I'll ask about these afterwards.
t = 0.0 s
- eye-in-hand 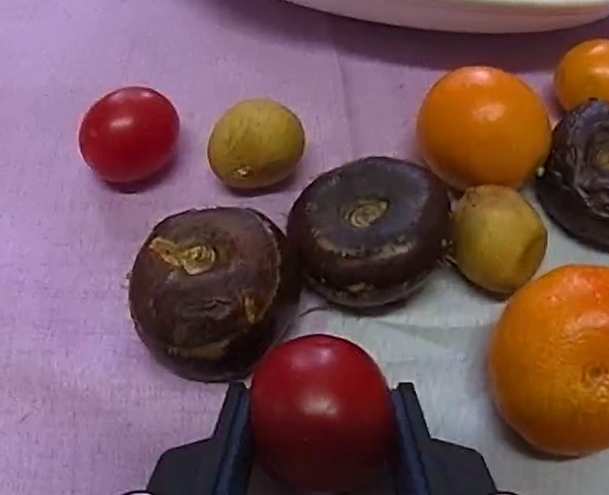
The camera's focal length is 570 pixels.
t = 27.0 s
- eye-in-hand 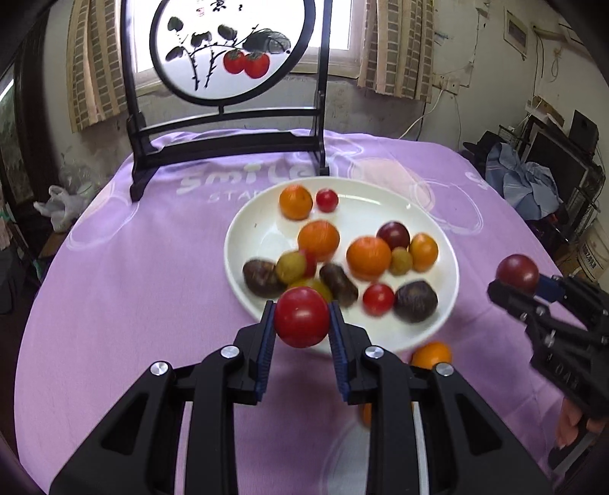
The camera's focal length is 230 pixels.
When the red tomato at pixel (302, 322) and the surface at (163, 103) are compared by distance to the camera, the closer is the red tomato at pixel (302, 322).
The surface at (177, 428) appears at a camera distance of 55 mm.
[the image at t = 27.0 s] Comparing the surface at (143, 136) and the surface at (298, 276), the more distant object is the surface at (143, 136).
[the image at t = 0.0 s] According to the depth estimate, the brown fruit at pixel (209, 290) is 124 mm from the camera.
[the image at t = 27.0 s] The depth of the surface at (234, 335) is 195 mm.
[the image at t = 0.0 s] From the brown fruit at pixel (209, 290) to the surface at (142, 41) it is 132 mm.
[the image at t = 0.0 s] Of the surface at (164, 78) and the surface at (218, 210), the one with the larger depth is the surface at (164, 78).
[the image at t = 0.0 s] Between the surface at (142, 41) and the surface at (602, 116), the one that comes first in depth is the surface at (602, 116).
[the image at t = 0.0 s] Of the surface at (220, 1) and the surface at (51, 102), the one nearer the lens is the surface at (51, 102).
